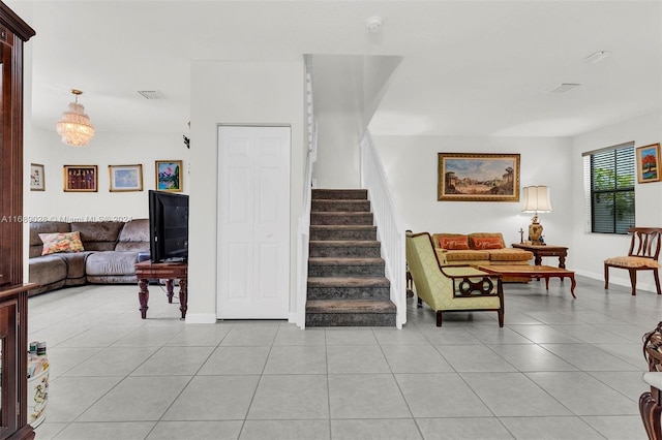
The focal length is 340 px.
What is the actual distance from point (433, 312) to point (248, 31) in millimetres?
3634

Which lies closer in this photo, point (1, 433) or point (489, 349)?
point (1, 433)

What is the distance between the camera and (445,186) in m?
6.97

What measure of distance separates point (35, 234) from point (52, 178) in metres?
1.51

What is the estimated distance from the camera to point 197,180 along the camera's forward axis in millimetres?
3654

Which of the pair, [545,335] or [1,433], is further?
[545,335]

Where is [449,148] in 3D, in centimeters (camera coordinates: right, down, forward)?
(245, -149, 702)

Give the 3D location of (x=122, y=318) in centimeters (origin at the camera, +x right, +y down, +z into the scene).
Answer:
(-236, 112, 385)

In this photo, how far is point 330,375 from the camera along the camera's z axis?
2.42 metres

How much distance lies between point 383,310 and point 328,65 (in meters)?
4.43

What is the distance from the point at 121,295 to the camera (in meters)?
4.98

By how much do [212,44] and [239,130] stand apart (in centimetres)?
85

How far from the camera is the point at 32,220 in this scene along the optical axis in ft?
19.6

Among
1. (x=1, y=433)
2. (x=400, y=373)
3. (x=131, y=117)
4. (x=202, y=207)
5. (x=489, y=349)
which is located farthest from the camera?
(x=131, y=117)

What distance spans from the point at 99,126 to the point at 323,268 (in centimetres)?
533

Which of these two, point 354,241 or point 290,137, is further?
point 354,241

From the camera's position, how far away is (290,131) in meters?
3.74

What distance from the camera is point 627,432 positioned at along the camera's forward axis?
1786 mm

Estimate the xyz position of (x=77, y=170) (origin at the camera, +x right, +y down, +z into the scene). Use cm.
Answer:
(-500, -97, 668)

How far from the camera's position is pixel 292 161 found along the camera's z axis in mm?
3727

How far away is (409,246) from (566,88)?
10.2ft

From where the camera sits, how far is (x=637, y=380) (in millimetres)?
2365

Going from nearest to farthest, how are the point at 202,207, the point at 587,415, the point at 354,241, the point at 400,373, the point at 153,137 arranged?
the point at 587,415 < the point at 400,373 < the point at 202,207 < the point at 354,241 < the point at 153,137
